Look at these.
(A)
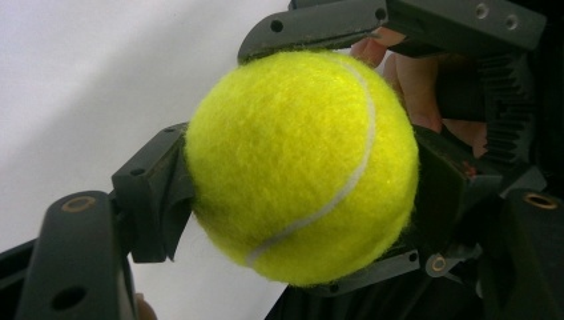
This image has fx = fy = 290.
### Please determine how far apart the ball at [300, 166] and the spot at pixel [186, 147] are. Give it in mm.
Roughly 38 millimetres.

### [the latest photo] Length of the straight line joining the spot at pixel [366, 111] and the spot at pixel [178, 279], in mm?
Around 162 millimetres, point to point.

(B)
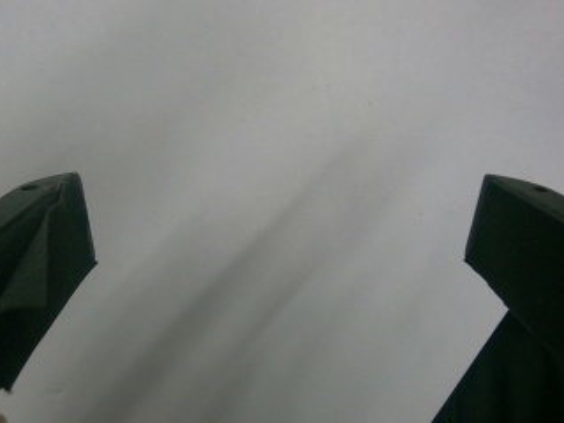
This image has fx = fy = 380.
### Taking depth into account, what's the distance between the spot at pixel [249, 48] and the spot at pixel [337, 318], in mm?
Just about 107 millimetres.

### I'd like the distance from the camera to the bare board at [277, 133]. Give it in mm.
The bare board at [277, 133] sits about 144 millimetres away.

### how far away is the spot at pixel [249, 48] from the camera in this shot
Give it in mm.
The spot at pixel [249, 48] sits about 144 millimetres away.

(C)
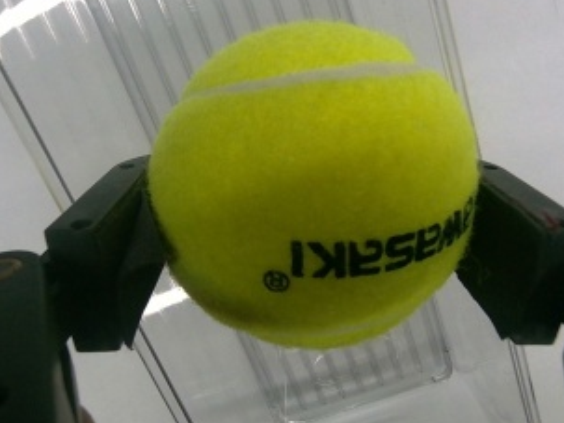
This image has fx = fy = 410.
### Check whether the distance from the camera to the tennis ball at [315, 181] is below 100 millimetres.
yes

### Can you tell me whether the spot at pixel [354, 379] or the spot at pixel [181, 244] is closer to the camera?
Looks like the spot at pixel [181, 244].

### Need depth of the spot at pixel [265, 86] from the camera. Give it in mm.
Somewhere near 57 millimetres.

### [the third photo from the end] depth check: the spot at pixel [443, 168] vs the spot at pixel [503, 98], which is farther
The spot at pixel [503, 98], by depth.

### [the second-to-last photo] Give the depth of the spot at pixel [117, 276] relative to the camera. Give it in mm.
It's about 125 millimetres away.

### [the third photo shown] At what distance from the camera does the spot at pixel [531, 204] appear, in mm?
73 millimetres, roughly.

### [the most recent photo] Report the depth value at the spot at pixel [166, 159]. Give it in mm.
66 millimetres from the camera.

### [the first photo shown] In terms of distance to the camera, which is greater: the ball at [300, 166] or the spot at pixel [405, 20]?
The spot at pixel [405, 20], it's more distant.

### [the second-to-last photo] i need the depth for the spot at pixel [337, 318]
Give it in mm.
Maybe 144 millimetres.

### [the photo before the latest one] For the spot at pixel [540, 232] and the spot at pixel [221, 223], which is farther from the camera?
The spot at pixel [221, 223] is the more distant one.

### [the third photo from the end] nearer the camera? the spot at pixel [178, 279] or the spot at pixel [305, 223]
The spot at pixel [305, 223], by the look of it.

